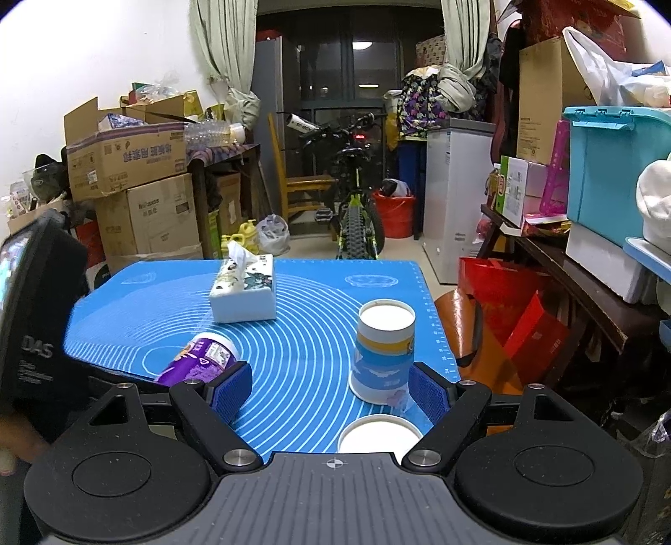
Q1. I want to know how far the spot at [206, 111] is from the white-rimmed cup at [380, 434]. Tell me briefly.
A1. Close to 214.0 cm.

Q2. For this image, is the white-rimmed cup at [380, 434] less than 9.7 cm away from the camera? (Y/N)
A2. N

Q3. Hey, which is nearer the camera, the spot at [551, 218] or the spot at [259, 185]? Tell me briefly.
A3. Should be the spot at [551, 218].

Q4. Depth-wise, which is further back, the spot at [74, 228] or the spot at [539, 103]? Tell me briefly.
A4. The spot at [74, 228], by depth.

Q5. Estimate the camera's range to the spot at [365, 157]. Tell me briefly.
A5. Somewhere near 96.5 cm.

